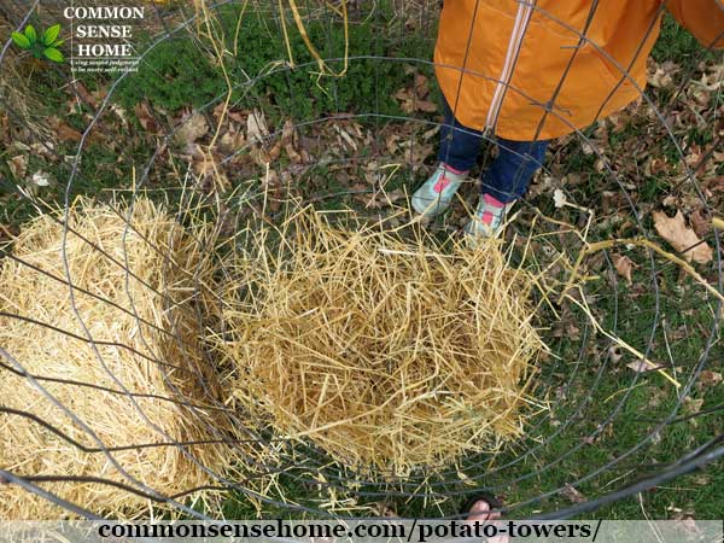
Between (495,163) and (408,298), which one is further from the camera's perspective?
(495,163)

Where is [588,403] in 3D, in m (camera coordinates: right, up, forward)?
(0.70, -0.41, 1.47)

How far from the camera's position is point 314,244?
4.74ft

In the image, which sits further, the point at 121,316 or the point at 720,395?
the point at 720,395

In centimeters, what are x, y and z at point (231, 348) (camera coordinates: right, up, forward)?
(-37, -22, 136)

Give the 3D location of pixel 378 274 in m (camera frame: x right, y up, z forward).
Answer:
(0.04, -0.01, 1.27)

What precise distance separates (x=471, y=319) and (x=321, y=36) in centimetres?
106

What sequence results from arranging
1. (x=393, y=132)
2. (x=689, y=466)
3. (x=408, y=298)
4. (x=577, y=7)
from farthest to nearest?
(x=393, y=132)
(x=408, y=298)
(x=577, y=7)
(x=689, y=466)

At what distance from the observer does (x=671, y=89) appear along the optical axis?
5.36 feet

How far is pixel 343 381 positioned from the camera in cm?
119

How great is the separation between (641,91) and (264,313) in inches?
39.5

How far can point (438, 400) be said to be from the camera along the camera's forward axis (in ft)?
3.74

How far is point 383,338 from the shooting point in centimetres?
117

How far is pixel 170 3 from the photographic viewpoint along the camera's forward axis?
5.30 feet

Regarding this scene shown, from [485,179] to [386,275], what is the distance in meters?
0.48

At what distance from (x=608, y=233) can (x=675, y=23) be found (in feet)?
2.42

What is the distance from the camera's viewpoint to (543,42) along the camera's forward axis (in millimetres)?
951

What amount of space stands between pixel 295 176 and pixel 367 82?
0.39 m

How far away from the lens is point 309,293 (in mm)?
1246

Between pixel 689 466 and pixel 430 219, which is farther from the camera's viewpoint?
pixel 430 219

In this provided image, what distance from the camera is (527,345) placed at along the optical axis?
3.85 ft

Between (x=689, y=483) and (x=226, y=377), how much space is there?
55.8 inches

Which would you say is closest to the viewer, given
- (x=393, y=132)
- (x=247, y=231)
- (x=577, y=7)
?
(x=577, y=7)
